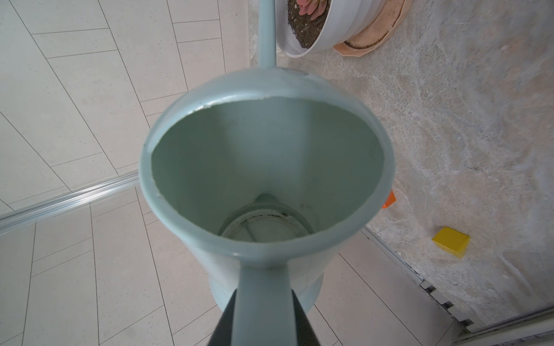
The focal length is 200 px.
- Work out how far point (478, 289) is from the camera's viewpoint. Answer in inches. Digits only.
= 11.7
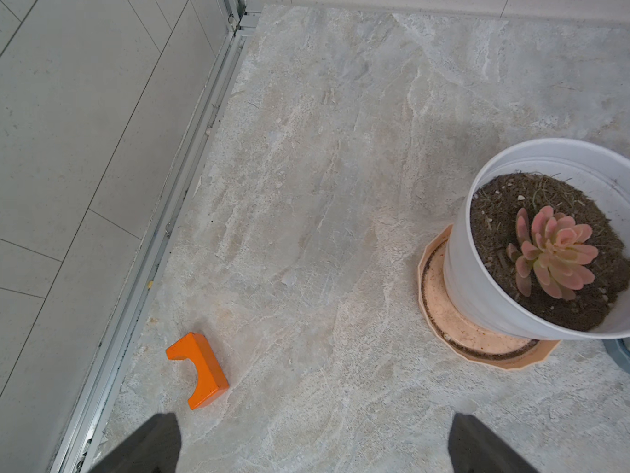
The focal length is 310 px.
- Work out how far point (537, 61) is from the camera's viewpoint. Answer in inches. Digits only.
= 15.6
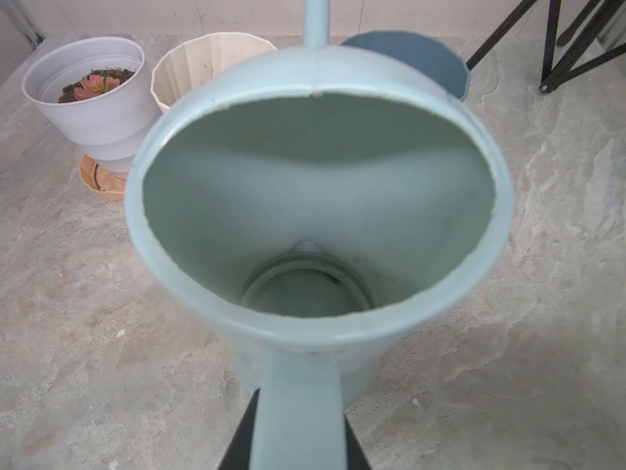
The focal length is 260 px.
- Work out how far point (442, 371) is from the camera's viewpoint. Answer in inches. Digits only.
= 10.0
